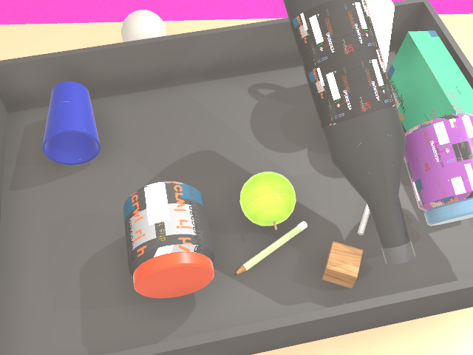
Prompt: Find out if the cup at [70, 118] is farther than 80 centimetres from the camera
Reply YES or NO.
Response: NO

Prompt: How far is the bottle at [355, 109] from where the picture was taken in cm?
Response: 46.0 centimetres

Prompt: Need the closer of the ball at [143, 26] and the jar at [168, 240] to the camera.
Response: the jar

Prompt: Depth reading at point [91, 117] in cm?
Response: 60.6 centimetres

